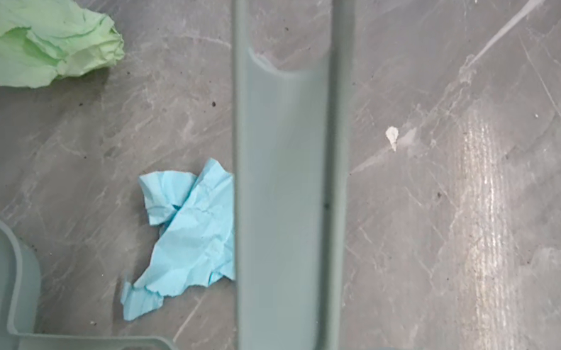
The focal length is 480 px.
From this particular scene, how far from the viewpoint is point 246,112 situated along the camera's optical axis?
7.6cm

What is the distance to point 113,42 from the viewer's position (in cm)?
23.4

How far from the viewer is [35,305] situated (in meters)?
0.229

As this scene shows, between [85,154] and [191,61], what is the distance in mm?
77

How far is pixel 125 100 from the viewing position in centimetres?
27.2

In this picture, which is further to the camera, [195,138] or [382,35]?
[382,35]

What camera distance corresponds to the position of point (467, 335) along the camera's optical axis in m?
0.235

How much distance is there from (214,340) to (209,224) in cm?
5.2

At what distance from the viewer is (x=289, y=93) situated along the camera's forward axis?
7.5 cm

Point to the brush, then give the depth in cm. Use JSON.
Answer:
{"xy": [293, 182], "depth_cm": 8.0}

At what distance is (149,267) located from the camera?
22.2 centimetres

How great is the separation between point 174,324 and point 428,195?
14.5cm

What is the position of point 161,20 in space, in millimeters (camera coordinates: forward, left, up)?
(288, 73, 88)

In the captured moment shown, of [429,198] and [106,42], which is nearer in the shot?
[106,42]

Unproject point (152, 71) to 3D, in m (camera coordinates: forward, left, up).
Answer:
(0.278, 0.075, 0.057)

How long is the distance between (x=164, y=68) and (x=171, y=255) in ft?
0.352

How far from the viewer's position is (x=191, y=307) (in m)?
0.238

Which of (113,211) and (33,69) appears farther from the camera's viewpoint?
(113,211)
